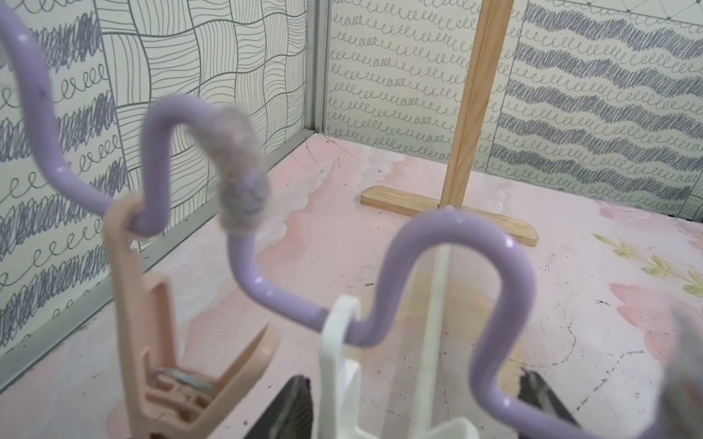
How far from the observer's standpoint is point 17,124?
281 millimetres

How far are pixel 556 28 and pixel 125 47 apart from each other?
0.555m

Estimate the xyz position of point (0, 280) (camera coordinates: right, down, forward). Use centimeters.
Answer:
(-23.1, 3.6, 30.3)

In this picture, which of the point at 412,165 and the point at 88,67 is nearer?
the point at 88,67

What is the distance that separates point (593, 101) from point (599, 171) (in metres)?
0.122

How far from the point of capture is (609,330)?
13.26 inches

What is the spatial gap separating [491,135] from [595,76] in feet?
0.619

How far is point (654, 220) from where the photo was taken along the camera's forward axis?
51.2cm

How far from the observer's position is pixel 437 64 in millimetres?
614

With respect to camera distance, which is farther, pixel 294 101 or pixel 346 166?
pixel 294 101

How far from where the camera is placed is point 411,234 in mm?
75

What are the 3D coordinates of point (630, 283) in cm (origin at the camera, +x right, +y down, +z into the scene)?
(31.8, 6.9, 39.3)

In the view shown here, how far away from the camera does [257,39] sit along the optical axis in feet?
1.661

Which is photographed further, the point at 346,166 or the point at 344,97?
the point at 344,97

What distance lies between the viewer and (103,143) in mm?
344

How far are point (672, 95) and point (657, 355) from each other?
0.424 meters

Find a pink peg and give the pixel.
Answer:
(155, 349)

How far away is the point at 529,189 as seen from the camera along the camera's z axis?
56.2 cm
